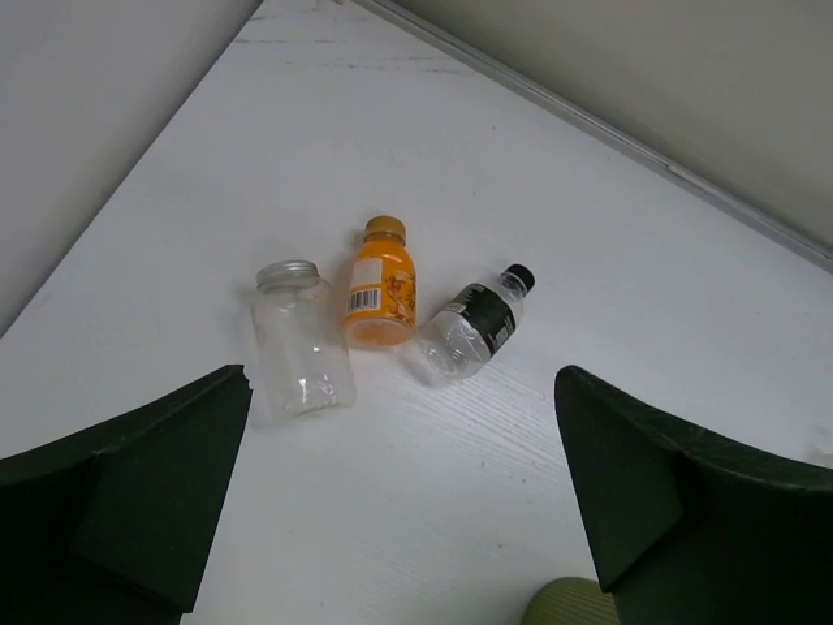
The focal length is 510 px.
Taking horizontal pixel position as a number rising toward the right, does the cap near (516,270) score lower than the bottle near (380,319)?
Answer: no
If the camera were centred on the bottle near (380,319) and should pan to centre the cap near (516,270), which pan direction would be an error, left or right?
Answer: left
